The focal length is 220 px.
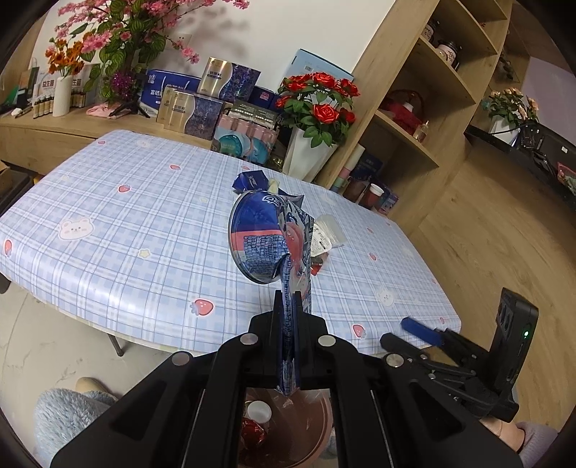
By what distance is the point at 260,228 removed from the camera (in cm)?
13.5

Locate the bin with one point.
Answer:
[317,432]

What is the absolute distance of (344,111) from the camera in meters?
0.669

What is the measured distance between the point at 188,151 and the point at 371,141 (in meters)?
0.887

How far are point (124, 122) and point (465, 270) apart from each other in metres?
1.503

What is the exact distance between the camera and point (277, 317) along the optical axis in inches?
3.72

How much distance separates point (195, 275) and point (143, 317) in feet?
0.327

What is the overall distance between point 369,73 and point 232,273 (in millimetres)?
890

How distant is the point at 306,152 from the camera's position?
2.366 feet

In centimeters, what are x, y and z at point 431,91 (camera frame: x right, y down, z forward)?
(77.5, -78.9, 78.8)

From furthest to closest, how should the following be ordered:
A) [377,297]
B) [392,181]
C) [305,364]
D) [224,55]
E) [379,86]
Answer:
[392,181], [224,55], [379,86], [377,297], [305,364]

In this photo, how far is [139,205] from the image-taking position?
33.3 cm

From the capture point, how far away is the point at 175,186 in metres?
0.422

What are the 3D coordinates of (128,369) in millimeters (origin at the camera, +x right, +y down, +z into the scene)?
(-486, 402, 460)

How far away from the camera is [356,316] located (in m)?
0.371

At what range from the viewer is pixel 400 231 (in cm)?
88.5

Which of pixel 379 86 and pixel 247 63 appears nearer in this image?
pixel 379 86

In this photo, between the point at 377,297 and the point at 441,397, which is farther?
the point at 377,297

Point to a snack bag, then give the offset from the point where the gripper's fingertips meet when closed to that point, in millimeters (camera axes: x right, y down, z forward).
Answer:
(266,237), offset (-12, -36, 4)
